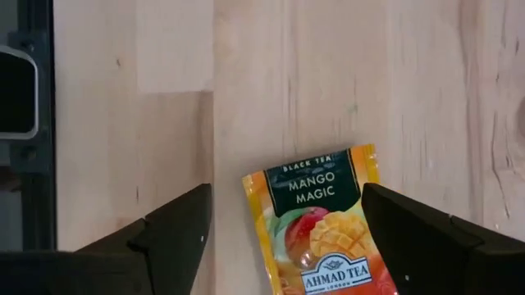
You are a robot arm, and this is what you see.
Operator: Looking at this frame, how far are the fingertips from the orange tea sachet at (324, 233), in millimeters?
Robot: Distance is 37 millimeters.
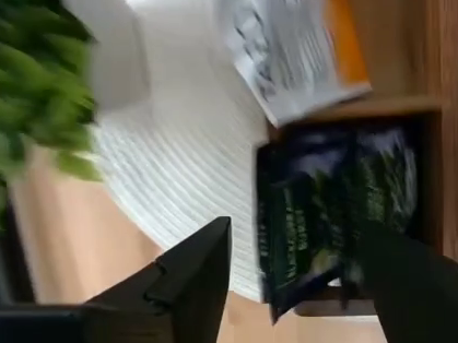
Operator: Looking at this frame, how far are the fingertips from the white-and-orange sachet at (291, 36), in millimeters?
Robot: Distance is 77 millimeters.
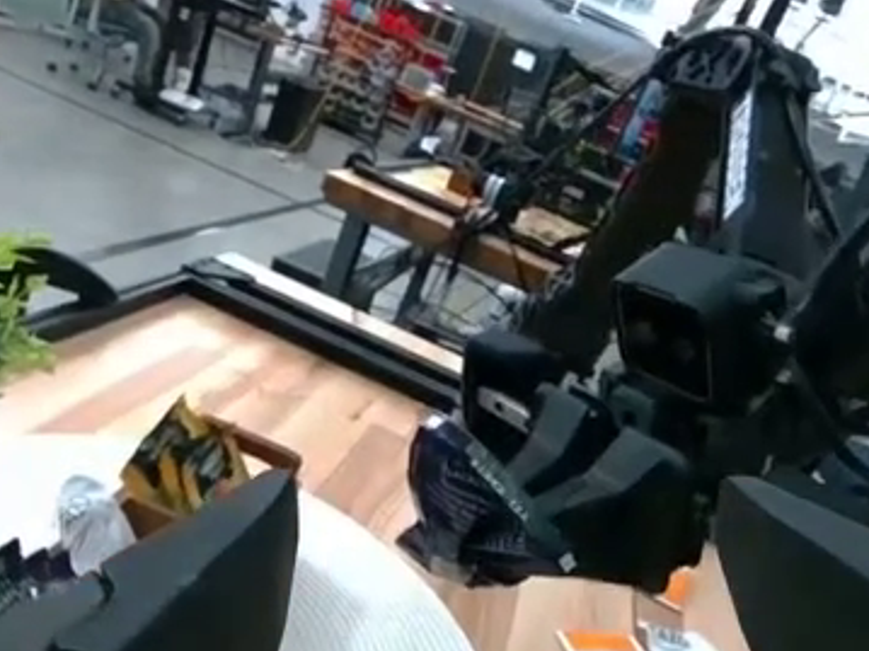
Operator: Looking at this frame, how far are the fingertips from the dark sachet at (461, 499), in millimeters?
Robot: Distance is 132 millimeters.
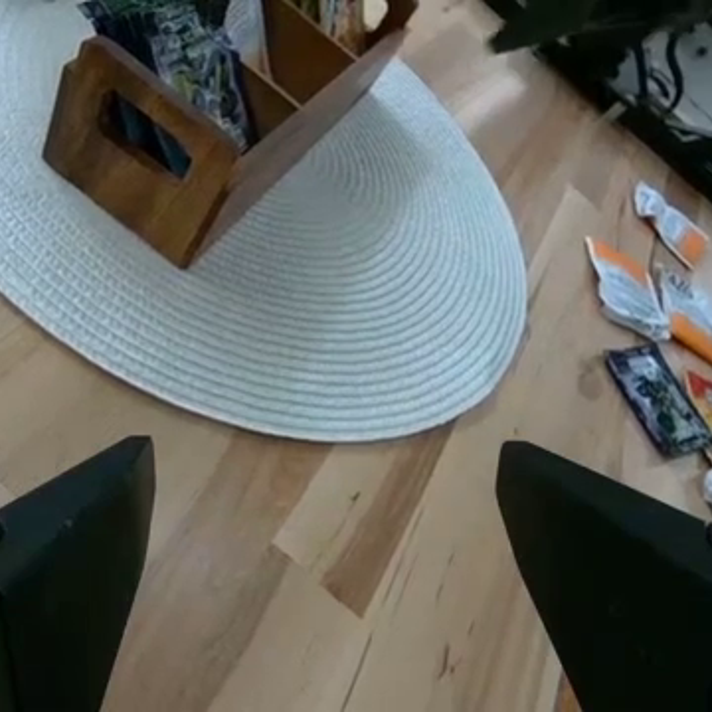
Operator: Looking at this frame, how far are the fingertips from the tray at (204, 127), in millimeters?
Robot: Distance is 174 millimeters.
